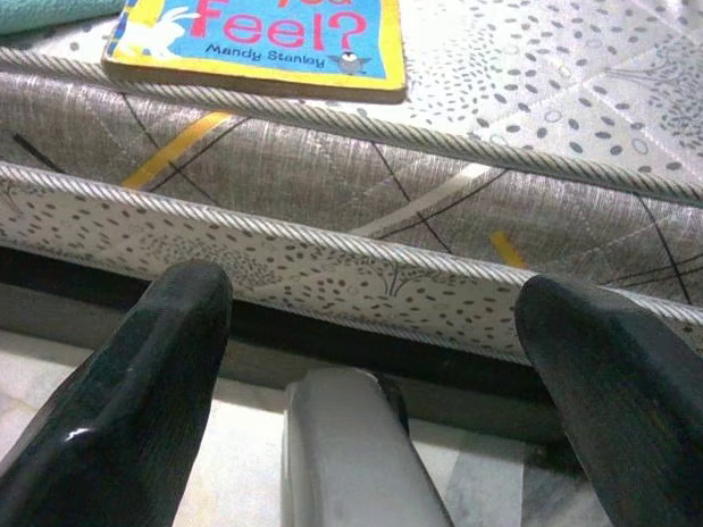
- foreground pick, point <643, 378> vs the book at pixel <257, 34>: point <643, 378>
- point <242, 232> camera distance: 31.1 cm
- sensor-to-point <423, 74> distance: 29.0 cm
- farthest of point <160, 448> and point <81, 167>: point <81, 167>
